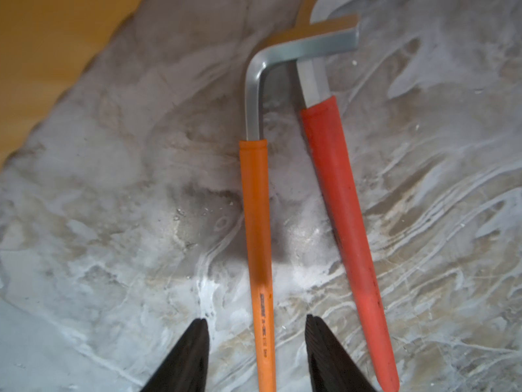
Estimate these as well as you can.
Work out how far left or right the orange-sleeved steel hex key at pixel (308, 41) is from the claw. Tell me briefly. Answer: Maybe 1.6 cm right.
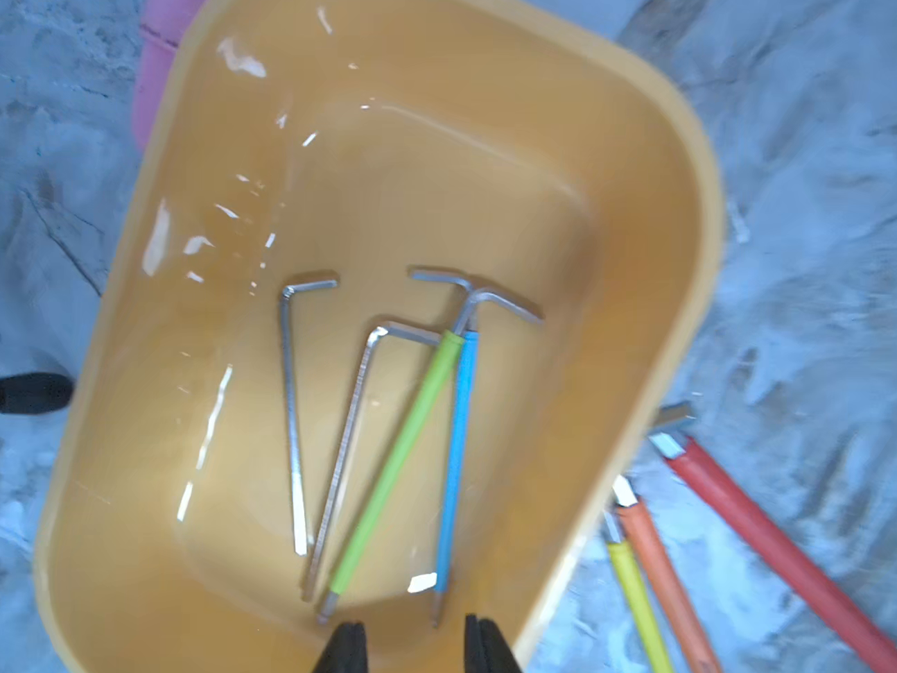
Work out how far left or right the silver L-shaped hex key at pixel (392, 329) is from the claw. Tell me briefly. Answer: Maybe 1.1 cm left.
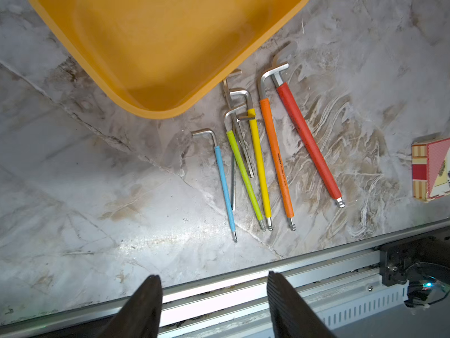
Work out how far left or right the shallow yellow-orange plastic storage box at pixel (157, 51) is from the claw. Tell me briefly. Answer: Maybe 6.6 cm left.
